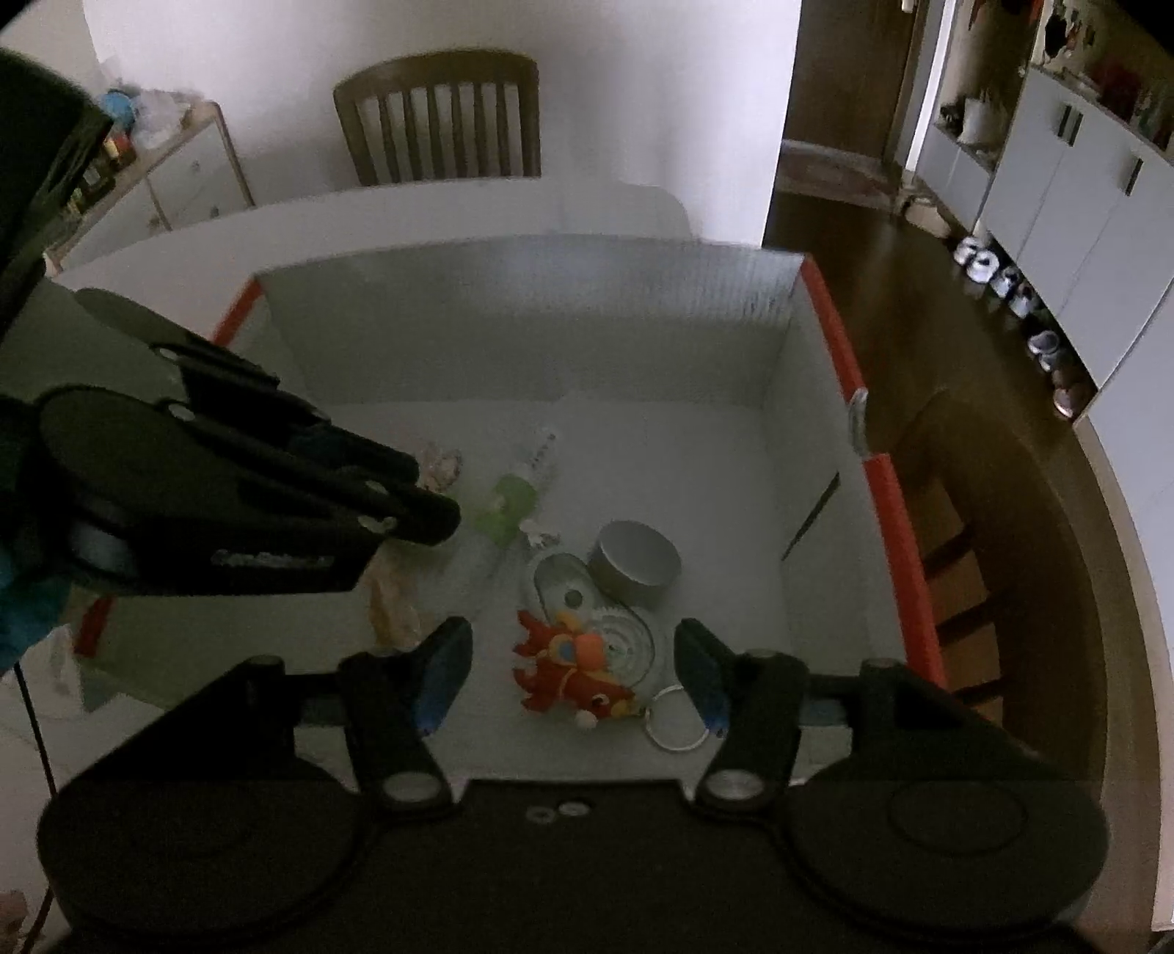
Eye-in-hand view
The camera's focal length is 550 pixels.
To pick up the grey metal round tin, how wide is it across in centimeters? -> about 3.6 centimetres
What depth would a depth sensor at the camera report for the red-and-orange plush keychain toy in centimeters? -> about 19.4 centimetres
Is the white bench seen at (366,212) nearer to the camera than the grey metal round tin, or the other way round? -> the grey metal round tin
